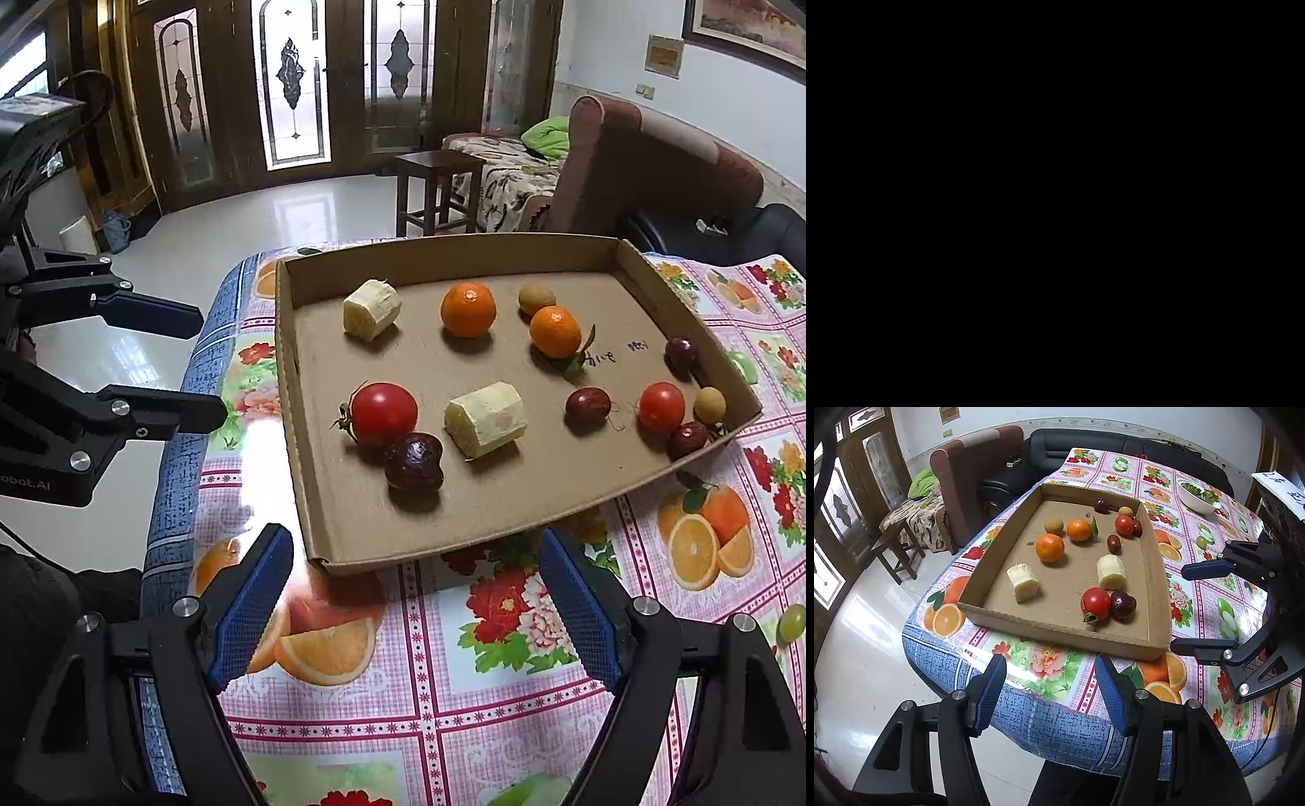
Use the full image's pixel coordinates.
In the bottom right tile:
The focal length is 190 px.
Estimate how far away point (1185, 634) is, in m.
0.184
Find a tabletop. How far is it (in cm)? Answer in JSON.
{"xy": [1048, 668], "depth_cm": 16.9}
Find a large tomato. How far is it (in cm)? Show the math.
Pixel: (1096, 603)
Edges: (1080, 606), (1110, 603)
Size in the image = sqrt((1110 - 1080)**2 + (606 - 603)**2) = 30 px
Real size ~ 2.9 cm
Distance = focal length * real size / size in the image = 190 * 2.9 / 30 = 18.4 cm
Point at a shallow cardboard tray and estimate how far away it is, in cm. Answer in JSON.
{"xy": [1059, 626], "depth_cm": 15.3}
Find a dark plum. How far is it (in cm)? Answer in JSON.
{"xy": [1122, 605], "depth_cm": 18.0}
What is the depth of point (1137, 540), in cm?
27.3
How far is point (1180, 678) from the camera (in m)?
0.154
